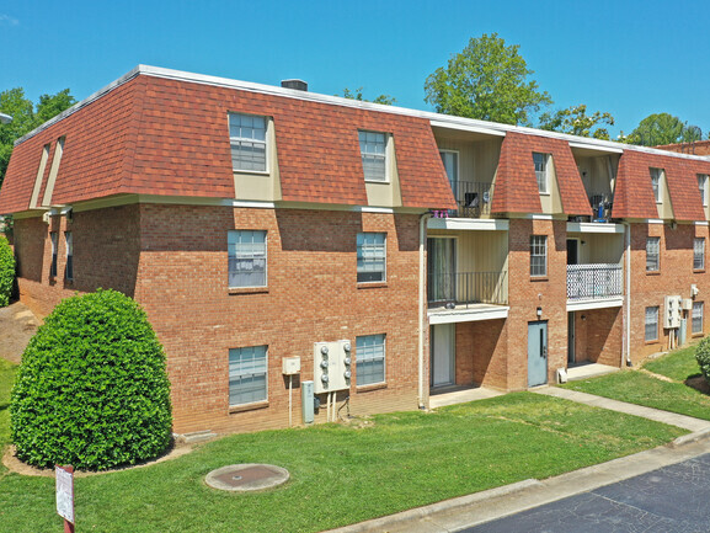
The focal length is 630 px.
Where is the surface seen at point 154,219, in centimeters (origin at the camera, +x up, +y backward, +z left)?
(100, -1351, 428)

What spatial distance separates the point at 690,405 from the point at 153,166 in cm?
1585

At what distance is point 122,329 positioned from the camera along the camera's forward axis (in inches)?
459

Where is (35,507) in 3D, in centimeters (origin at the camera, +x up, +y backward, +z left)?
(-359, -948, 477)

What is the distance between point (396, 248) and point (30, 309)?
45.4 ft

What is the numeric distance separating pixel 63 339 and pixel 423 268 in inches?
389

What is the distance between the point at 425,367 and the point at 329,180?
625 centimetres

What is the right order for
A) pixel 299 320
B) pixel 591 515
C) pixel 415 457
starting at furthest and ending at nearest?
pixel 299 320
pixel 415 457
pixel 591 515

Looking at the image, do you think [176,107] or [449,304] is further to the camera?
[449,304]

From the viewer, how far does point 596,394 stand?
780 inches

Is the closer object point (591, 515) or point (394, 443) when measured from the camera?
point (591, 515)

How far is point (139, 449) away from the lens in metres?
11.6

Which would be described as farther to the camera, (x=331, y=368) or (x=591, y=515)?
(x=331, y=368)

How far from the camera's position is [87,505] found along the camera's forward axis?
9586 millimetres

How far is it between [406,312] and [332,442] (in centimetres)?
520

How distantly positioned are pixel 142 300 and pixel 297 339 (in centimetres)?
393

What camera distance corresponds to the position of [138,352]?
1167 centimetres

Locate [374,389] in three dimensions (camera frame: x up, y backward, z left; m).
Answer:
(-3.34, -17.07, -0.54)

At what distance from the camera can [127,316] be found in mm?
11905

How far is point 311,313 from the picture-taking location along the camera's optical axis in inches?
624

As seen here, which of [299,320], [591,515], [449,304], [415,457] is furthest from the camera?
[449,304]

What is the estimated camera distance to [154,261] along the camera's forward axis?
13.5 meters

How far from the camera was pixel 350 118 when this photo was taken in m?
16.4
